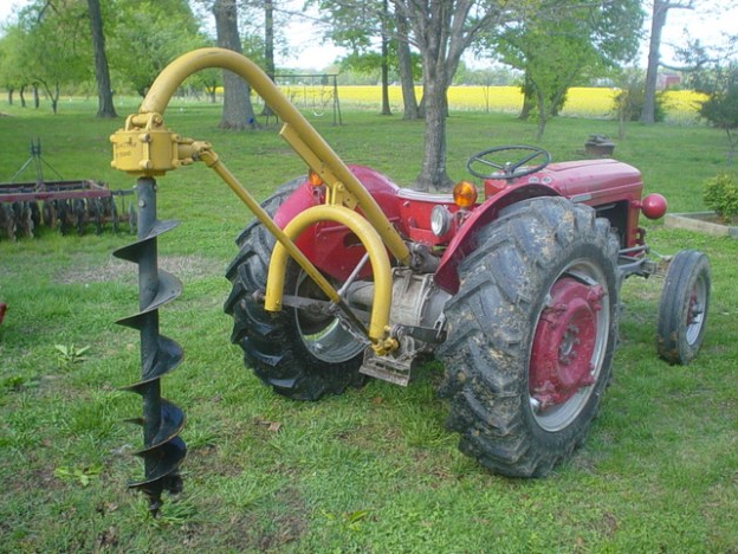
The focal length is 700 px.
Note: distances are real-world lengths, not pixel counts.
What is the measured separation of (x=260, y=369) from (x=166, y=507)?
108cm

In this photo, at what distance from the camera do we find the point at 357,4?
9905mm

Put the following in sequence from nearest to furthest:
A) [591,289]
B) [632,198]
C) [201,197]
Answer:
[591,289], [632,198], [201,197]

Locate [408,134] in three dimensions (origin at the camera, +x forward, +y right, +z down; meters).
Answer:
(22.92, 1.29, -4.65)

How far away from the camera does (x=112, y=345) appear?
5.07 m

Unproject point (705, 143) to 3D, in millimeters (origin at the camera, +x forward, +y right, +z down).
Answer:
(22598, 10729, -4244)

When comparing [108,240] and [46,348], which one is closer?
[46,348]

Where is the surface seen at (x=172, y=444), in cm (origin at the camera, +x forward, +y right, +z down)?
(296, -83, 71)

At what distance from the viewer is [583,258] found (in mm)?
3401

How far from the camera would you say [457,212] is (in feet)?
11.7

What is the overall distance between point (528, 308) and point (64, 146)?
1779 centimetres

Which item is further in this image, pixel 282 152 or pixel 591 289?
pixel 282 152

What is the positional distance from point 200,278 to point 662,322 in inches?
163

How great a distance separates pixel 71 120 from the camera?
95.5 ft

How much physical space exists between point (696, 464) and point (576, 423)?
23.1 inches

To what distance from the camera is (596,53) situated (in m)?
19.7

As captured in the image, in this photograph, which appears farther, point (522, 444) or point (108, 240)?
point (108, 240)

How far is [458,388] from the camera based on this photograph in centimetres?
303

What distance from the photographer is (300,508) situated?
3118 millimetres

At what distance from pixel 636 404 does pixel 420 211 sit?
5.61 ft

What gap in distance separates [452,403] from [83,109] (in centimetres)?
4740

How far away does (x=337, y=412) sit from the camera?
4017mm

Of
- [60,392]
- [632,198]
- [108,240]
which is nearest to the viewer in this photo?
[60,392]
